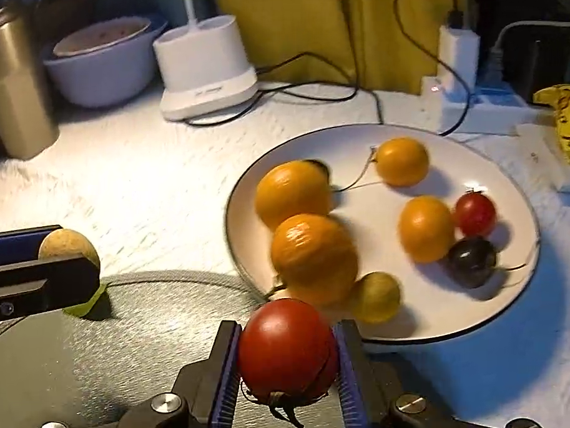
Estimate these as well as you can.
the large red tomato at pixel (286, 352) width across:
1.1 inches
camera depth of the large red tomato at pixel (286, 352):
3.9 inches
